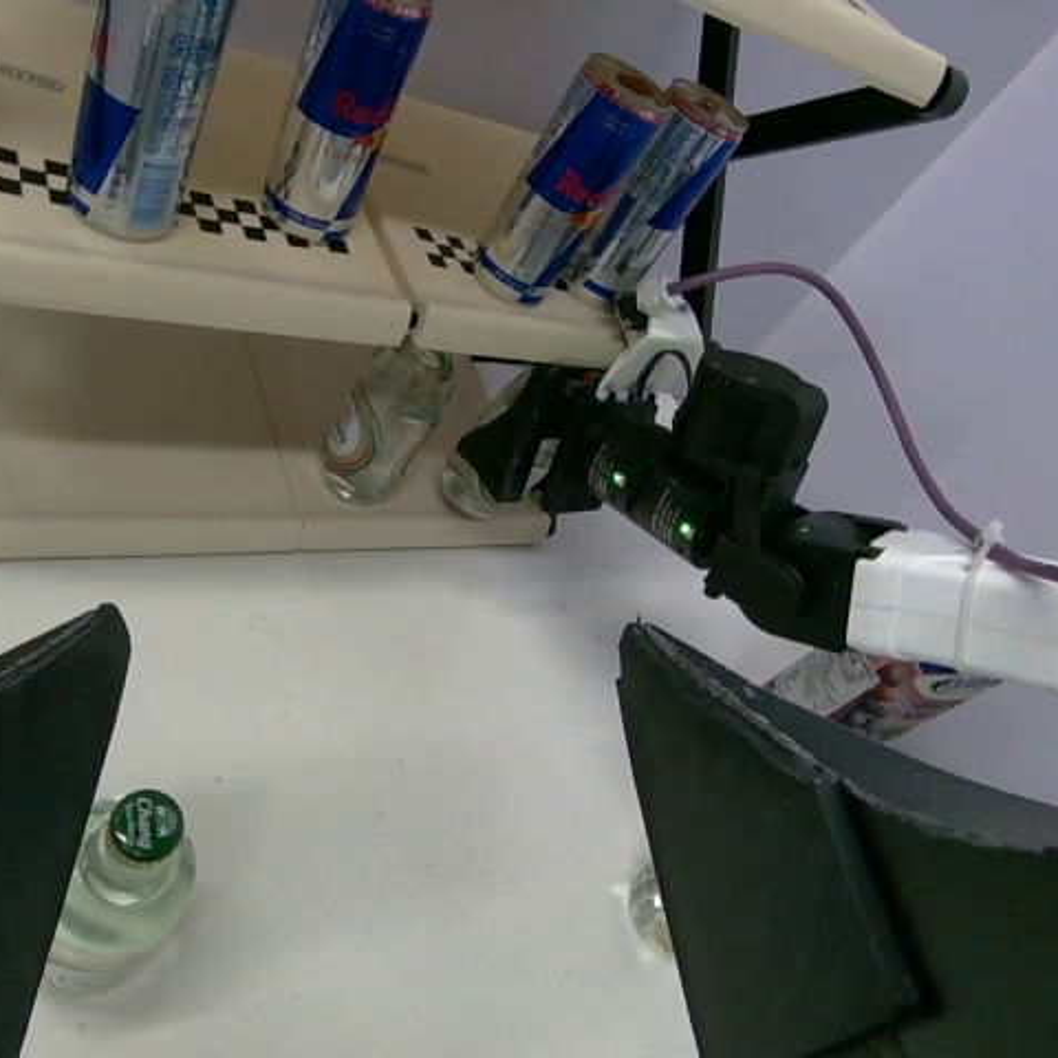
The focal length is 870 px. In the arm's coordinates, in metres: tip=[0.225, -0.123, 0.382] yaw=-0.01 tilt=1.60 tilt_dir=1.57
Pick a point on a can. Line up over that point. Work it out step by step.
Can: pixel (155, 54)
Going straight down, the gripper lands at: (55, 1041)
Error right in the image ≈ -0.087 m (as if seen from straight overhead; perspective puts the point's pixel right of the landing spot)
Error up in the image ≈ 0.297 m
Image right, in the arm's axes = (cos(yaw), sin(yaw)) = (cos(-0.01), sin(-0.01)) = (1.000, -0.010)
Image up, in the arm's axes = (-sin(yaw), cos(yaw)) = (0.010, 1.000)
Move = error right * image right + error up * image up = -0.087 * (1.000, -0.010) + 0.297 * (0.010, 1.000) = (-0.084, 0.298) m
Goal = tip + move = (0.225, -0.123) + (-0.084, 0.298) = (0.141, 0.175) m
Length of the move = sqrt((-0.084)^2 + 0.298^2) = 0.310 m
Lined up before moving (within 0.02 m)? 0.310 >= 0.02, so no
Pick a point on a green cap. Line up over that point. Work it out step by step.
Green cap: pixel (146, 825)
Going straight down, the gripper lands at: (55, 1041)
Error right in the image ≈ -0.002 m
Error up in the image ≈ 0.041 m
Image right, in the arm's axes = (cos(yaw), sin(yaw)) = (cos(-0.01), sin(-0.01)) = (1.000, -0.010)
Image up, in the arm's axes = (-sin(yaw), cos(yaw)) = (0.010, 1.000)
Move = error right * image right + error up * image up = -0.002 * (1.000, -0.010) + 0.041 * (0.010, 1.000) = (-0.002, 0.041) m
Goal = tip + move = (0.225, -0.123) + (-0.002, 0.041) = (0.223, -0.082) m
Length of the move = sqrt((-0.002)^2 + 0.041^2) = 0.041 m
Lined up before moving (within 0.02 m)? 0.041 >= 0.02, so no
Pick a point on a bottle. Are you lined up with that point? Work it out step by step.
Bottle: pixel (395, 408)
Going straight down, the gripper lands at: (55, 1041)
Error right in the image ≈ 0.105 m
Error up in the image ≈ 0.362 m
Image right, in the arm's axes = (cos(yaw), sin(yaw)) = (cos(-0.01), sin(-0.01)) = (1.000, -0.010)
Image up, in the arm's axes = (-sin(yaw), cos(yaw)) = (0.010, 1.000)
Move = error right * image right + error up * image up = 0.105 * (1.000, -0.010) + 0.362 * (0.010, 1.000) = (0.109, 0.361) m
Goal = tip + move = (0.225, -0.123) + (0.109, 0.361) = (0.334, 0.238) m
Length of the move = sqrt(0.109^2 + 0.361^2) = 0.377 m
Lined up (within 0.02 m)? 0.377 >= 0.02, so no
